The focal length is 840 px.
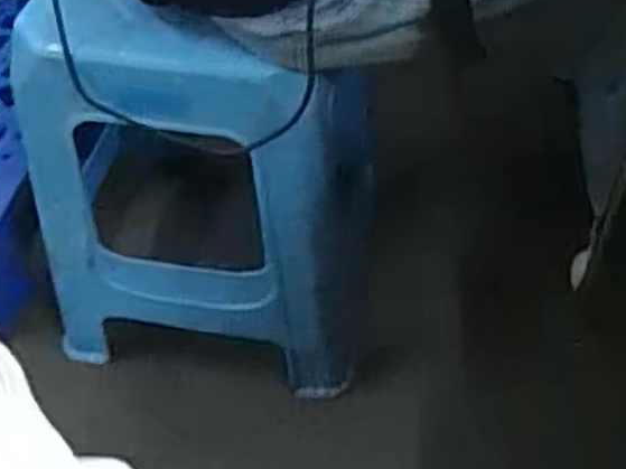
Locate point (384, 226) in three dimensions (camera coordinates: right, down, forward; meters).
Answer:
(0.092, -0.012, 1.063)

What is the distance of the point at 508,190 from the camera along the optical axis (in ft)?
3.214

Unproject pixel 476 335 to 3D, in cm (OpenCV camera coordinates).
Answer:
(21.3, 12.8, 109.5)

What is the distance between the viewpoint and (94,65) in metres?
0.735

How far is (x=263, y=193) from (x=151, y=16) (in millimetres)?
189

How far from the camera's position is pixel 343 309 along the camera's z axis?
103.2 centimetres

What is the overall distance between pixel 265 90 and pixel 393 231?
399mm

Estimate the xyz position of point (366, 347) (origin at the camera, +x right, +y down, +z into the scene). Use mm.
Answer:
(67, 132, 1028)

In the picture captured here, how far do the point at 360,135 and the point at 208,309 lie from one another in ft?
0.816

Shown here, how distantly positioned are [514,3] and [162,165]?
55.3 cm

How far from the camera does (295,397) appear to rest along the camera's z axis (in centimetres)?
101.8

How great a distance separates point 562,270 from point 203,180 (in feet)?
1.512

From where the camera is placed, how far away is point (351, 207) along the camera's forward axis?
101.8 centimetres

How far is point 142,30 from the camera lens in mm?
752

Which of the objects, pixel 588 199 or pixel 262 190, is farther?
pixel 588 199

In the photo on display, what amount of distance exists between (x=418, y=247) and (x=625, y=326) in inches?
10.77

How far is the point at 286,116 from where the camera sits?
28.17 inches

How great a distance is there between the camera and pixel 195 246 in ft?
3.680

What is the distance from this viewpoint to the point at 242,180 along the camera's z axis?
1.050 m
